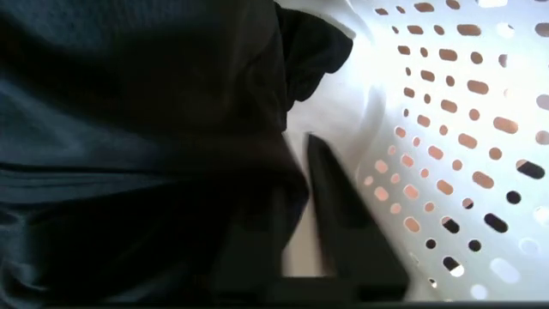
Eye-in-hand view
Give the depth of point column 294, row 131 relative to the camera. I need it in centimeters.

It's 43.3 centimeters away.

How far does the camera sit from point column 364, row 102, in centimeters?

It's roughly 44.3 centimeters from the lens.

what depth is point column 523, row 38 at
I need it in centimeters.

The camera is 25.2 centimeters from point column 523, row 38.

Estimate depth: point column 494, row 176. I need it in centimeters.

Depth: 32.3 centimeters.

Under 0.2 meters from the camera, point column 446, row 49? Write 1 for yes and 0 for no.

0

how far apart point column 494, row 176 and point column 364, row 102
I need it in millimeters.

About 198 millimeters, straight-line.

